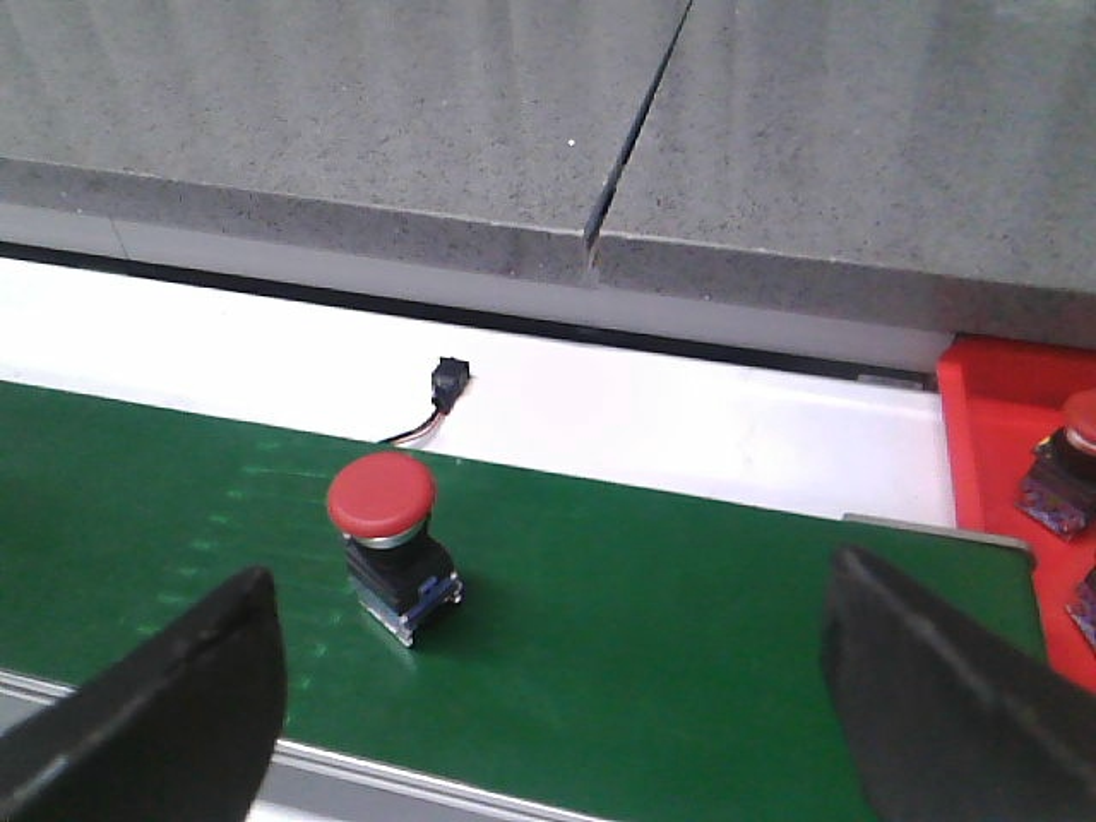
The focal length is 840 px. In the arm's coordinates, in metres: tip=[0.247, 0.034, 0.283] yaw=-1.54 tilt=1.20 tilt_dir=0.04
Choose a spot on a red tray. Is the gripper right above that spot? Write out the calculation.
Red tray: at (1019, 497)
Where the gripper would land: below the picture
Error right in the picture ≈ 0.240 m
Error up in the picture ≈ 0.234 m
Picture right, in the arm's axes = (cos(yaw), sin(yaw)) = (cos(-1.54), sin(-1.54)) = (0.031, -1.000)
Picture up, in the arm's axes = (-sin(yaw), cos(yaw)) = (1.000, 0.031)
Move = error right · picture right + error up · picture up = 0.240 · (0.031, -1.000) + 0.234 · (1.000, 0.031) = (0.241, -0.233) m
Goal = tip + move = (0.247, 0.034) + (0.241, -0.233) = (0.488, -0.199) m
Length of the move = √(0.241² + (-0.233)²) = 0.335 m
Lined up (within 0.02 m)? 0.335 ≥ 0.02, so no
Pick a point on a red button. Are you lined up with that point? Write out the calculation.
Red button: at (391, 545)
Where the gripper would land: below the picture
Error right in the picture ≈ -0.061 m
Error up in the picture ≈ 0.118 m
Picture right, in the arm's axes = (cos(yaw), sin(yaw)) = (cos(-1.54), sin(-1.54)) = (0.031, -1.000)
Picture up, in the arm's axes = (-sin(yaw), cos(yaw)) = (1.000, 0.031)
Move = error right · picture right + error up · picture up = -0.061 · (0.031, -1.000) + 0.118 · (1.000, 0.031) = (0.116, 0.065) m
Goal = tip + move = (0.247, 0.034) + (0.116, 0.065) = (0.363, 0.099) m
Length of the move = √(0.116² + 0.065²) = 0.133 m
Lined up (within 0.02 m)? 0.133 ≥ 0.02, so no
